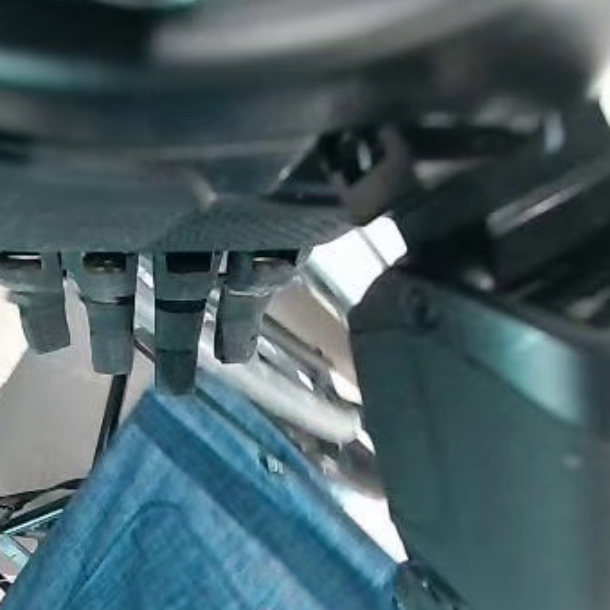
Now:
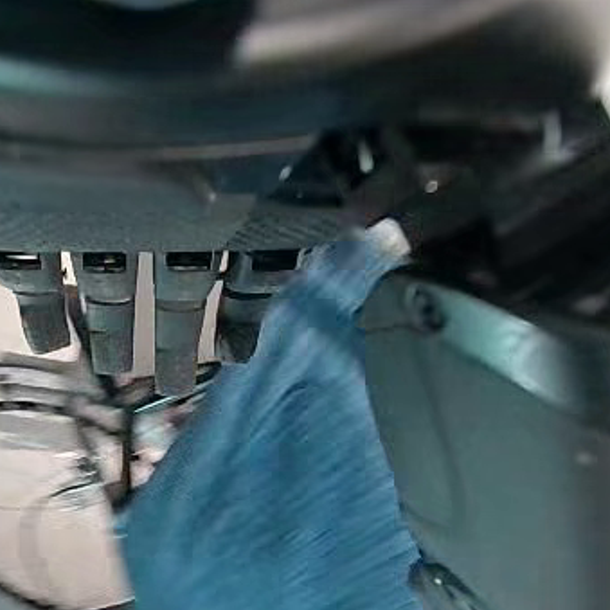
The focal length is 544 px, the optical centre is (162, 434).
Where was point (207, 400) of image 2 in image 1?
[61, 520]
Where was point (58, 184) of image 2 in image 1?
on the gripper
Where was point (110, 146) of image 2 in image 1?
on the gripper
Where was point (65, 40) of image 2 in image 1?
on the gripper
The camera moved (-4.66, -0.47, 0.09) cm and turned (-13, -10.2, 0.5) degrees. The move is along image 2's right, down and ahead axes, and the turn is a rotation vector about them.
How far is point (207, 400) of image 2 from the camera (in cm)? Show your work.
Same point in image 1: (61, 520)
Lens distortion: small
With the camera's turn undone = (61, 520) rotated by (13, 10.2, -0.5) degrees = (160, 396)
Shift in x = 160 - 207 = -47 px
Pixels from centre = 160 - 162 = -2 px
Depth = (focal length · move right - pixels from centre · move ahead) / shift = (544 · (-4.66) - (-2) · 0.09) / (-47) = (-2535.04 - (-0.18)) / (-47) = -2534.86 / (-47) = 53.9 cm
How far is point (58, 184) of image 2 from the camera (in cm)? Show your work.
Same point in image 1: it moves with the camera, so can't triangulate
Depth ≈ 5.9 cm
